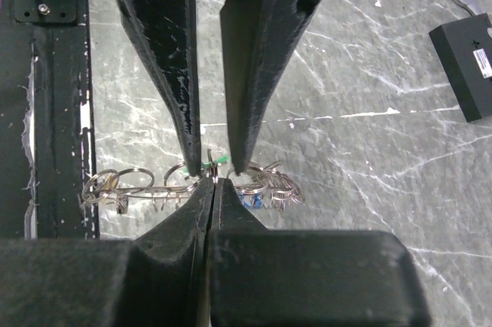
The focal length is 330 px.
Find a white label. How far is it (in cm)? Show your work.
Position in the image: (481, 54)
Edges: (478, 50), (489, 77)
Apparent span = √((489 - 478)² + (77 - 50)²) = 29 px
Actual span ≈ 4.6 cm
Distance = focal length · actual span / apparent span = 330 · 4.6 / 29 = 52.3 cm
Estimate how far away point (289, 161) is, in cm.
43.9
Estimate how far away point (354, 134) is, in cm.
46.6
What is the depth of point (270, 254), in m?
0.033
